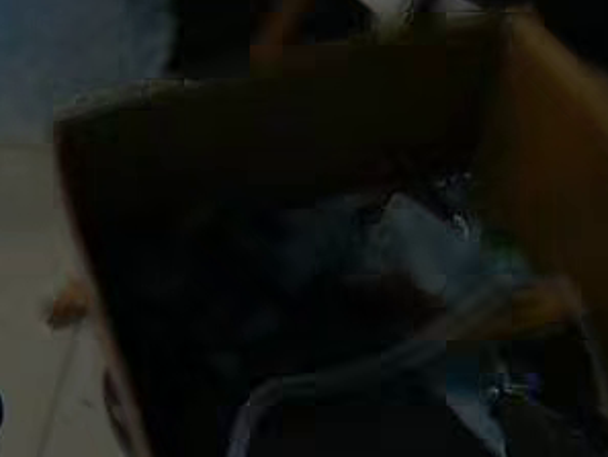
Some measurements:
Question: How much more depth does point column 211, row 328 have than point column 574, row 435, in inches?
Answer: My estimate is 14.6 inches.

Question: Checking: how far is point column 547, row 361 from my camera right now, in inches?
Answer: Estimated at 20.4 inches.

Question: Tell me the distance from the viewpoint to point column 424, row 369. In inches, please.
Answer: I'd estimate 18.6 inches.

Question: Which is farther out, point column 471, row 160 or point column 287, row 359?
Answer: Point column 471, row 160 is the farther one.

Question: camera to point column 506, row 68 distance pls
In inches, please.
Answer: It's 22.1 inches away.

